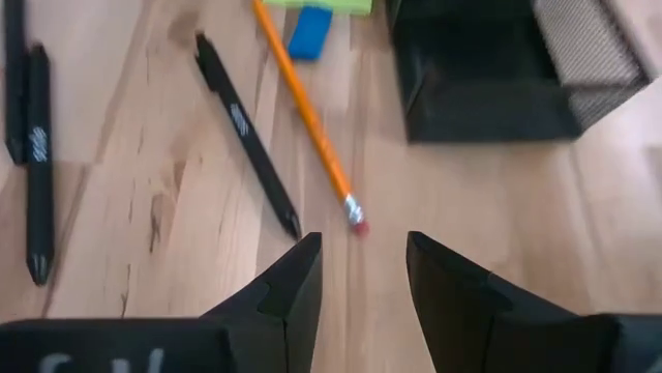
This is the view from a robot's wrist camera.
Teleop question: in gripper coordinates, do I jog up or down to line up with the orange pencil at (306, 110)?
up

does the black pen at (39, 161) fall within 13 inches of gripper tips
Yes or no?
yes

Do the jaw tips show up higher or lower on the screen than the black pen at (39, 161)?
lower

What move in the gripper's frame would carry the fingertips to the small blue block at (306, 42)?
left by 1.2 inches, up by 2.6 inches, forward by 5.2 inches

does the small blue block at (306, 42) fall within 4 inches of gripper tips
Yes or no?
no

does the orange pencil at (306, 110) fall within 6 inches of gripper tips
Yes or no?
yes

